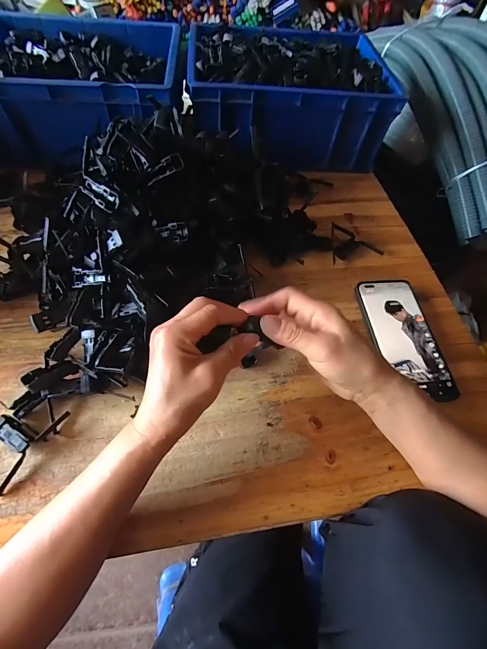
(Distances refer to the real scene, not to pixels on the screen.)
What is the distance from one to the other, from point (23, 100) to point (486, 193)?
766 millimetres

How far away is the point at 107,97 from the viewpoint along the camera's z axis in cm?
43.8

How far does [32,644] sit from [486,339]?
134.8 centimetres

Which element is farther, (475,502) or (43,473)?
(43,473)

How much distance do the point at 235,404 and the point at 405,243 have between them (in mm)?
374

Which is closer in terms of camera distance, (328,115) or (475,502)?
(475,502)

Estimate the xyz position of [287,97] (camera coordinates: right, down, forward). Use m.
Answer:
(0.067, -0.350, 0.477)

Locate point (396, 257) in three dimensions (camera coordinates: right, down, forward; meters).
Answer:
(0.232, -0.101, 0.469)

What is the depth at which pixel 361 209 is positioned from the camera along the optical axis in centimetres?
52.5

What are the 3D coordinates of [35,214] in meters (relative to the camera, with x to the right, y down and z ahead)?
(-0.256, -0.135, 0.380)

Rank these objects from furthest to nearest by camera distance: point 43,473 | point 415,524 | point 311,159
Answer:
point 311,159
point 43,473
point 415,524

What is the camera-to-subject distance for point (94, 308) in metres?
0.332

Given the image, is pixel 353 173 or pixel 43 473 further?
pixel 353 173

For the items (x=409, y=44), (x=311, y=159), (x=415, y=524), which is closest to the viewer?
(x=415, y=524)

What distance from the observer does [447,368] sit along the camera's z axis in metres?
0.361

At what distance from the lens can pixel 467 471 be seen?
249 millimetres

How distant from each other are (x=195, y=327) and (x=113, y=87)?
41.3 centimetres

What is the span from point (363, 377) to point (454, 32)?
2.666 ft

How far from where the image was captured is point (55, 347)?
0.316 meters

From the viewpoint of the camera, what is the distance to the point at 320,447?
0.315 metres

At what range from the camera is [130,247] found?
1.124ft

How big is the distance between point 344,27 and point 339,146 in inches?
49.53

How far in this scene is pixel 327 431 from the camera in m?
0.325
